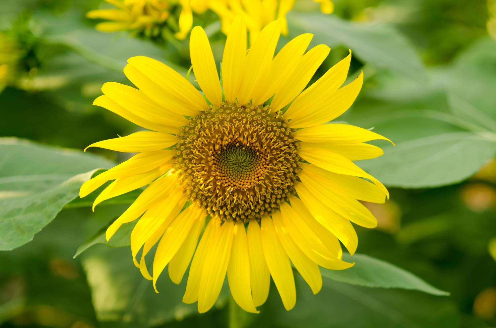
Input: distance from camera to the spot at (314, 131)?
Output: 365mm.
Input: Estimate the distance between the camera and the yellow sunflower petal at (336, 135).
Output: The yellow sunflower petal at (336, 135) sits about 352mm away.
Input: Am I right that the spot at (16, 256) is closer to the camera than the sunflower center disc, or not?
Output: no
